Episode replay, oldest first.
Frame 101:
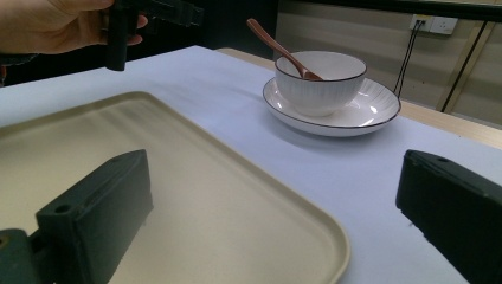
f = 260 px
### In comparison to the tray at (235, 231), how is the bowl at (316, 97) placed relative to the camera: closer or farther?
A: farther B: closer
A

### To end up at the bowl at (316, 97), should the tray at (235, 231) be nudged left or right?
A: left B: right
B

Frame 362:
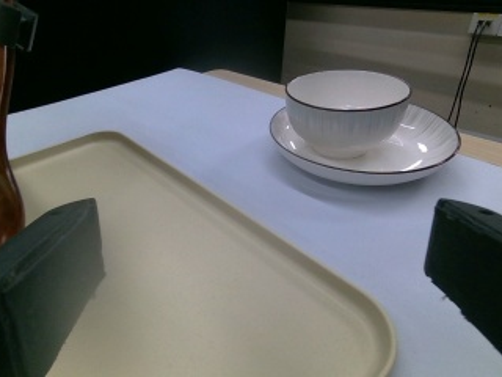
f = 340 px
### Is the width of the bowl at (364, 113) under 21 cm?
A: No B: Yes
B

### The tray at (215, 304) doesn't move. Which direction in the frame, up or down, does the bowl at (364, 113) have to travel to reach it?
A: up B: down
B

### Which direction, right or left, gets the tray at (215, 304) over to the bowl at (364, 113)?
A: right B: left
A

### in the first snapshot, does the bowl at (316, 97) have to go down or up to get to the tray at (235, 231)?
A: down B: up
A

